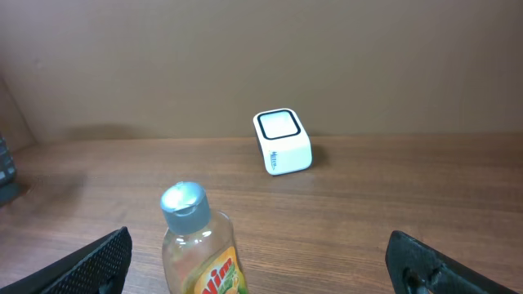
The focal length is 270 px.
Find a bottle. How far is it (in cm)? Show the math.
Location: (202, 265)
Edge pixels: (162, 250), (233, 233)
Span in pixels = √((233 − 162)² + (250 − 233)²) = 73 px
Actual span ≈ 5.4 cm
Distance = focal length × actual span / span in pixels = 270 × 5.4 / 73 = 20.0 cm
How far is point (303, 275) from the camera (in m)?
0.297
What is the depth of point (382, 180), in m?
0.440
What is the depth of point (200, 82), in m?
0.652
